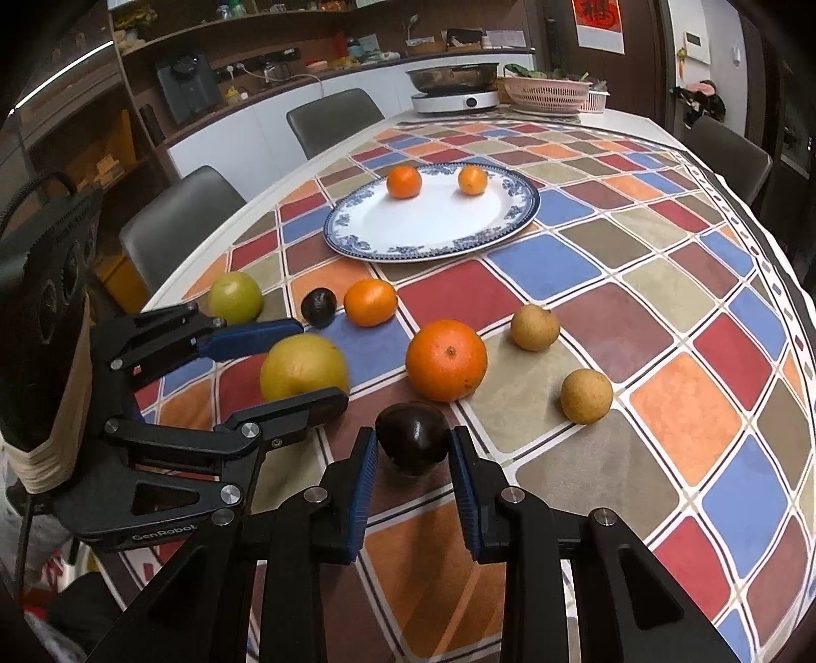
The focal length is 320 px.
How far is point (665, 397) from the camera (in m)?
0.135
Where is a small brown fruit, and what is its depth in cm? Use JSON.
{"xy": [534, 328], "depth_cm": 15.8}
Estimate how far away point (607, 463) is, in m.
0.125
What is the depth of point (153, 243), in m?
0.597
